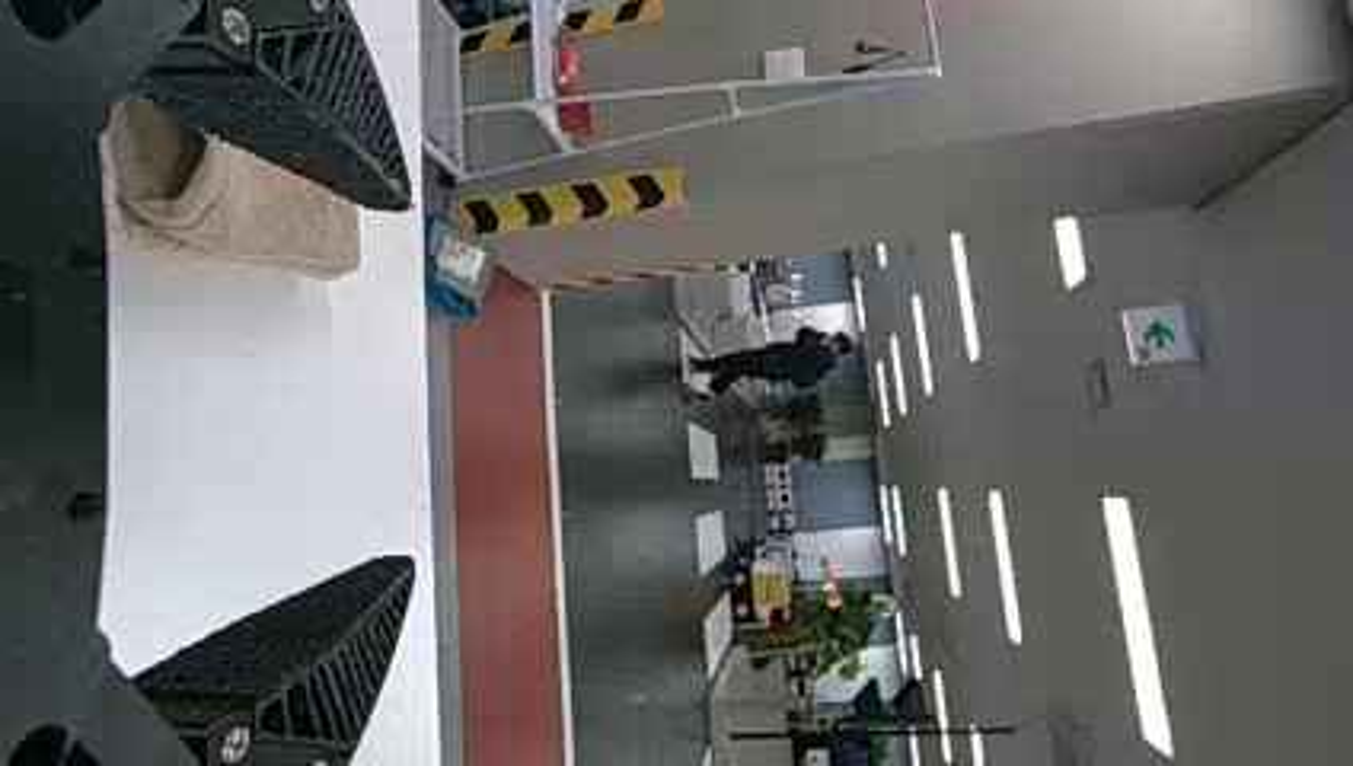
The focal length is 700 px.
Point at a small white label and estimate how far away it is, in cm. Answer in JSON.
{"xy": [1153, 323], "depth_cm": 274.9}
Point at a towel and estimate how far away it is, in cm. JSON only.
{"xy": [212, 202], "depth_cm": 29.8}
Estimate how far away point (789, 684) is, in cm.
979.0
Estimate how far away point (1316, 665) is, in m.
2.335
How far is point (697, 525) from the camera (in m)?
6.910
